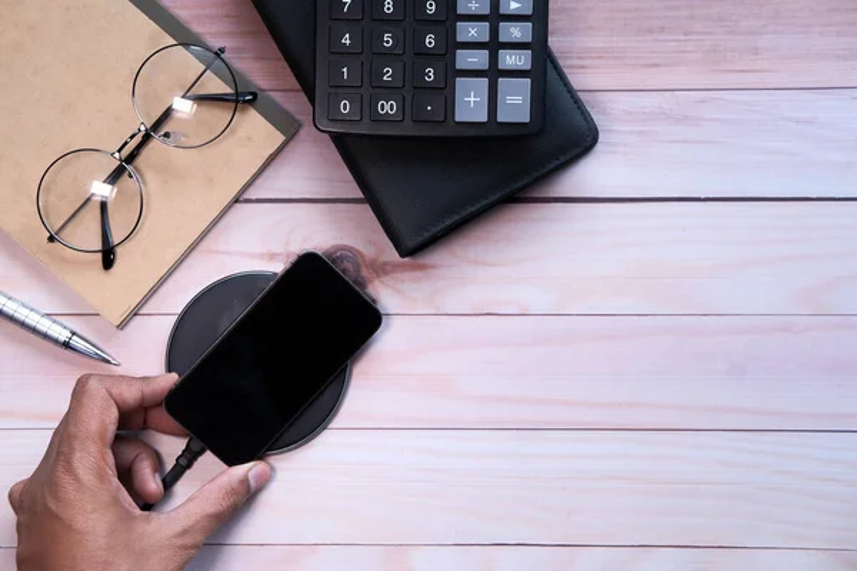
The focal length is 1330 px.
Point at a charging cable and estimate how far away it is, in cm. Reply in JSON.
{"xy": [180, 467], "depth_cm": 75.0}
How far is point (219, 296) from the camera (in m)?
0.76
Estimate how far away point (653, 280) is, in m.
0.75
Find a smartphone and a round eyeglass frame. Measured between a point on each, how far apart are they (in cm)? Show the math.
Smartphone: pixel (273, 361), depth ≈ 74.1 cm
Round eyeglass frame: pixel (122, 160), depth ≈ 75.4 cm
Gap across the image ≈ 14.3 cm
Depth gap = 75.4 - 74.1 = 1.3 cm
Straight-line distance = √(gap across the image² + depth gap²) = √(14.3² + 1.3²) = 14.4 cm
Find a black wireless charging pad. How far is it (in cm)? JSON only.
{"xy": [217, 321], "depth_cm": 75.5}
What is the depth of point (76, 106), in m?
0.76
